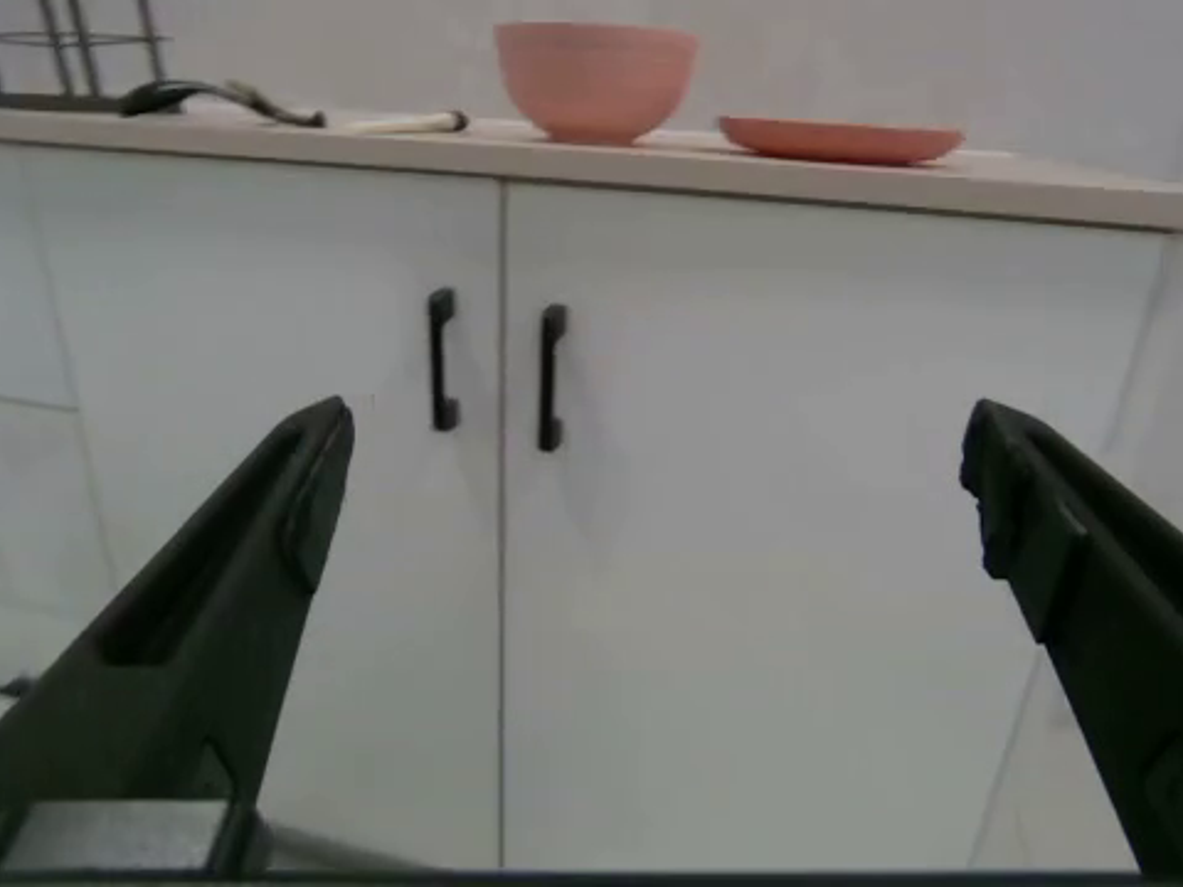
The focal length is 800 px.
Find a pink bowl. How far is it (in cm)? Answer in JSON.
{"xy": [592, 75], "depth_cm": 52.7}
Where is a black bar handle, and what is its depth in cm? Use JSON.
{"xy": [553, 319], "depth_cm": 51.7}
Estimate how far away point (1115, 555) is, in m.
0.09
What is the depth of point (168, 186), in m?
0.58
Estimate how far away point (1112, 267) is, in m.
0.44
